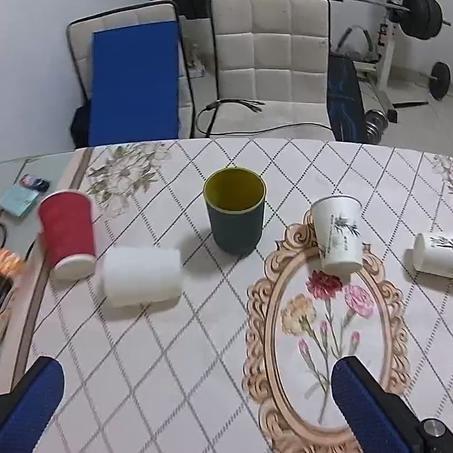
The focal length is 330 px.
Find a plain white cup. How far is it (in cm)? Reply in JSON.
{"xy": [143, 277], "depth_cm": 37.6}
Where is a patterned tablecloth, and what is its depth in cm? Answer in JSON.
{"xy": [173, 380], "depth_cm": 37.2}
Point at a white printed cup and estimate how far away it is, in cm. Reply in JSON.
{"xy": [447, 255], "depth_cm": 33.6}
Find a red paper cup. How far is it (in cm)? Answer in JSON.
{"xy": [68, 234], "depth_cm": 41.5}
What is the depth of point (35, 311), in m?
0.441
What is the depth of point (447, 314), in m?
0.350
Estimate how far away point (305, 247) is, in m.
0.432
